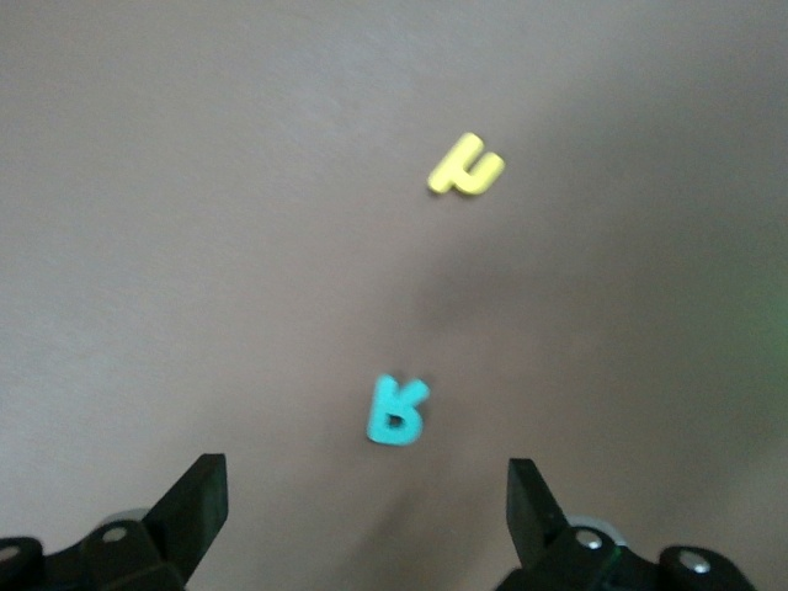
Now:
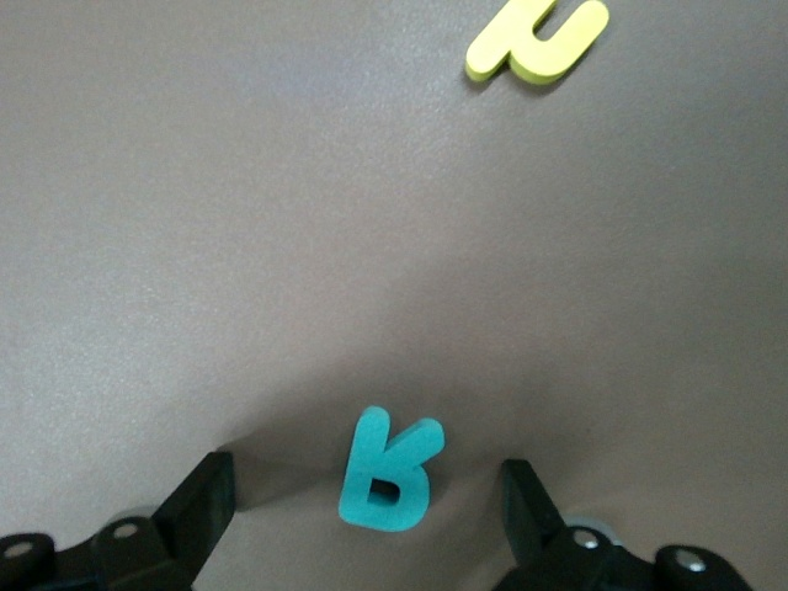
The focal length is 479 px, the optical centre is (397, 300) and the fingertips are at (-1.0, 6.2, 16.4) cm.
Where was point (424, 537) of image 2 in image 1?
[420, 449]
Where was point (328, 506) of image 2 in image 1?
[358, 430]
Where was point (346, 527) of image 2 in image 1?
[372, 444]
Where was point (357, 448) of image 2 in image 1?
[376, 396]
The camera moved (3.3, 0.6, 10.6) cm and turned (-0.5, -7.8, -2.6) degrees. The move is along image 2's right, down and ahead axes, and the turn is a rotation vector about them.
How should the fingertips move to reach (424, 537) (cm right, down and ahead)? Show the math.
Match in image 1: (420, 449)
Lens distortion: small
Corrected for the turn = (420, 449) rotated by (0.5, 7.8, 2.6) degrees = (479, 449)
Parallax in y = 449 - 537 = -88 px
Pixels from centre = 449 - 300 = 149 px
Depth = (focal length · move down - pixels from centre · move ahead) / parallax = (479 · 0.6 - 149 · 10.6) / (-88) = (287.4 - 1579.4) / (-88) = -1292 / (-88) = 14.7 cm
Right of the camera = (x - centre x) · depth / focal length = (424 - 397) · 14.7 / 479 = 0.8 cm
Down from the camera = (y - centre y) · depth / focal length = (537 - 300) · 14.7 / 479 = 7.3 cm
Offset = (right, down, depth) - fingertips = (0.8, 7.3, 14.7) - (-1.0, 6.2, 16.4) = (1.8, 1.1, -1.7) cm
Is that point where the fingertips would close? yes
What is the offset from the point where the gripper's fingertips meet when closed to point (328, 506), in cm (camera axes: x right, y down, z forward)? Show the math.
Match in image 1: (358, 430)
Lens distortion: small
Corrected for the turn = (358, 430) rotated by (0.5, 7.8, 2.6) degrees = (418, 425)
Parallax in x = 418 - 328 = 90 px
Pixels from centre = 418 - 397 = 21 px
Depth = (focal length · move right - pixels from centre · move ahead) / parallax = (479 · 3.3 - 21 · 10.6) / 90 = (1580.7 - 222.6) / 90 = 1358.1 / 90 = 15.1 cm
Right of the camera = (x - centre x) · depth / focal length = (328 - 397) · 15.1 / 479 = -2.2 cm
Down from the camera = (y - centre y) · depth / focal length = (506 - 300) · 15.1 / 479 = 6.5 cm
Offset = (right, down, depth) - fingertips = (-2.2, 6.5, 15.1) - (-1.0, 6.2, 16.4) = (-1.2, 0.3, -1.3) cm
Is that point where the fingertips would close? yes
